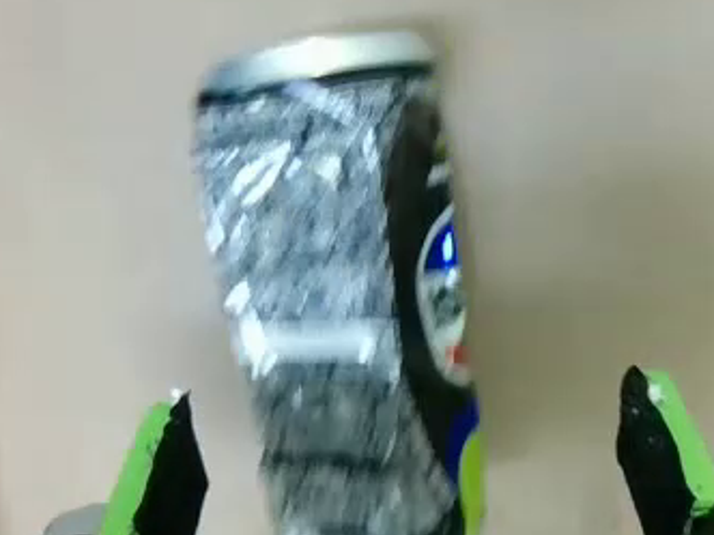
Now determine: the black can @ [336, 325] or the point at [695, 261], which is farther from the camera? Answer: the point at [695, 261]
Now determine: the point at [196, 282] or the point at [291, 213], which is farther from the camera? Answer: the point at [196, 282]
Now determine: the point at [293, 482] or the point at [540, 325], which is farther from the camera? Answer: the point at [540, 325]
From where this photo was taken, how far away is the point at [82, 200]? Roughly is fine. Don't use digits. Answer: twenty-one centimetres
